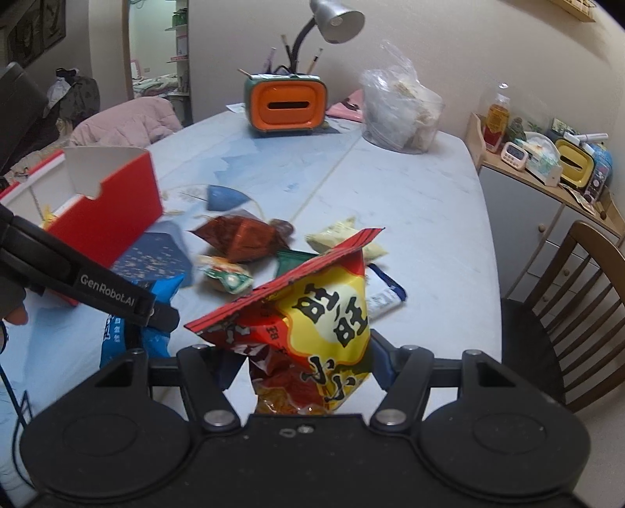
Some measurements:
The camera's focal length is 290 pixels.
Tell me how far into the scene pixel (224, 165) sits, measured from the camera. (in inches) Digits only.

20.9

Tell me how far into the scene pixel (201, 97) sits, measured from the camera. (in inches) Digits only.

46.0

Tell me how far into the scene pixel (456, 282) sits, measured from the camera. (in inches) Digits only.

13.3

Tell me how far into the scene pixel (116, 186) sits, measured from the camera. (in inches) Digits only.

11.7

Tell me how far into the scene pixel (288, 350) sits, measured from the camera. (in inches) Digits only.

3.8

